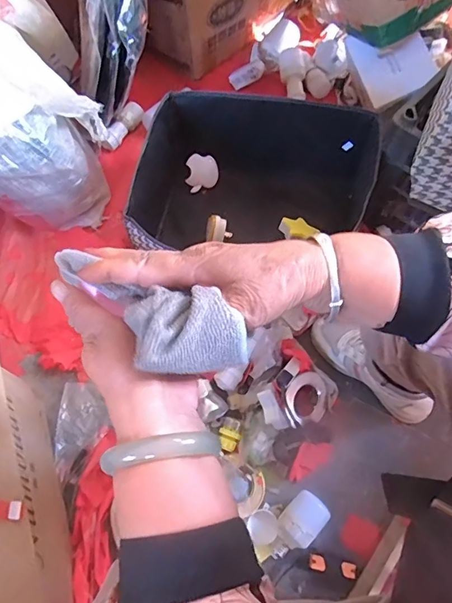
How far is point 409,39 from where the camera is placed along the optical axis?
871mm

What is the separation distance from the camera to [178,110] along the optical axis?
89.2cm

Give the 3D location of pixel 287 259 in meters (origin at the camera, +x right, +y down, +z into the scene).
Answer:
(0.039, -0.027, 0.282)

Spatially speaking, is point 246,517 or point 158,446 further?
point 246,517

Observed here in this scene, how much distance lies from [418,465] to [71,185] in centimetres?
81.4

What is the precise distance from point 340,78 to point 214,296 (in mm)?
1031

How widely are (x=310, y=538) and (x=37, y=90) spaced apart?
839 millimetres

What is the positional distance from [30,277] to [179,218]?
33.5 centimetres

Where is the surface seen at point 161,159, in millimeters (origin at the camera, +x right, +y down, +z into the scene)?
(-136, -298, 926)

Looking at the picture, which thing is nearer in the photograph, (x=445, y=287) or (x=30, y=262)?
(x=445, y=287)

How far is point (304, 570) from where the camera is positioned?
0.688 meters

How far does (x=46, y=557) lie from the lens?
0.574 m

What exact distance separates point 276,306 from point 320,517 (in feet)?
1.737

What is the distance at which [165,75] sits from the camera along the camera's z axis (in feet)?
3.731

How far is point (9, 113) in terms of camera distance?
68.7 cm

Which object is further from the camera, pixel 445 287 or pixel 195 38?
pixel 195 38

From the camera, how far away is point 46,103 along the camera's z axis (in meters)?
0.733

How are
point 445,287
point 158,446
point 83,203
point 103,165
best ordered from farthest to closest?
point 103,165
point 83,203
point 445,287
point 158,446

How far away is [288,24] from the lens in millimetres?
1128

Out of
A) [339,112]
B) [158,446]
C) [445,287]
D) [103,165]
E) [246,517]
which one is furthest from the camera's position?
[103,165]

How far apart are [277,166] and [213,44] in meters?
0.406

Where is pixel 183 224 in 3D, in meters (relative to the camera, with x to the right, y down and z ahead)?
(-0.092, -0.168, 0.963)

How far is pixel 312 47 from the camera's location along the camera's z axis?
3.851ft
